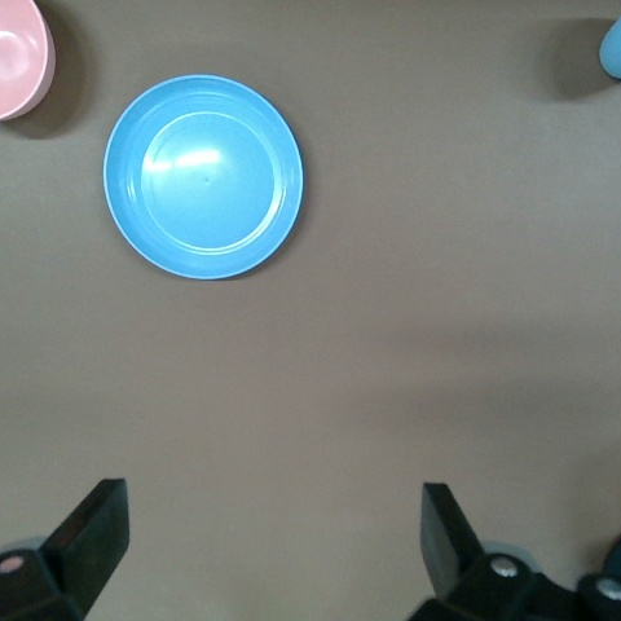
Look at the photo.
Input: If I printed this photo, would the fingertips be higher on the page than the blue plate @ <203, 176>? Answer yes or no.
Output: No
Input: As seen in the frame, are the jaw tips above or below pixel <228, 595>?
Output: Above
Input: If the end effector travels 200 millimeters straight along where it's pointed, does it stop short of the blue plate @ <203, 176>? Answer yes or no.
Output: Yes
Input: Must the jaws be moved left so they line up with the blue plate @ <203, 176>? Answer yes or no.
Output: Yes
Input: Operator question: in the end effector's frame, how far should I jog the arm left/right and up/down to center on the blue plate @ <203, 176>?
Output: 98 millimeters left and 158 millimeters up
